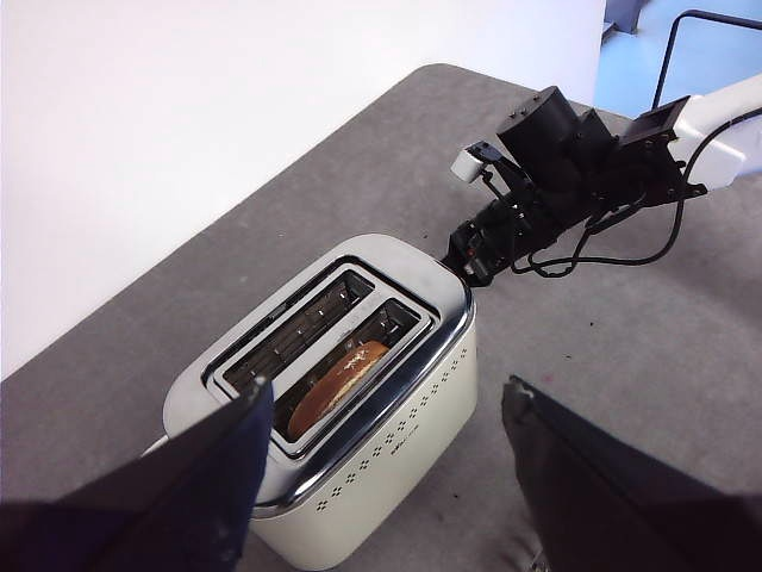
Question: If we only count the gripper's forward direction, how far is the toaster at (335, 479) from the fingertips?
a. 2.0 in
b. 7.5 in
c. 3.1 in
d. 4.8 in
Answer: b

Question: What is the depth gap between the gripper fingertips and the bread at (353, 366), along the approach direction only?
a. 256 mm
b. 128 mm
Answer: a

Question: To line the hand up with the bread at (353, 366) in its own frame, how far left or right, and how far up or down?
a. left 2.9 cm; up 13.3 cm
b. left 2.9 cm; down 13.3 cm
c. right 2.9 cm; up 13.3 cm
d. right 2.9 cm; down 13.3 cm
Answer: b

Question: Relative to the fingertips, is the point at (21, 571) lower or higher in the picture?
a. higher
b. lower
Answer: b

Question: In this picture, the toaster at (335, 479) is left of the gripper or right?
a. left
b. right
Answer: a

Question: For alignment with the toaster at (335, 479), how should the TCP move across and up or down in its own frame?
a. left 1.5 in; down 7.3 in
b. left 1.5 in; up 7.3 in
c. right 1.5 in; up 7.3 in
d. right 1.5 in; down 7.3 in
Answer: a

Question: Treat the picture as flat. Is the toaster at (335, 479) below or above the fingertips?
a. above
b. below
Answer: b

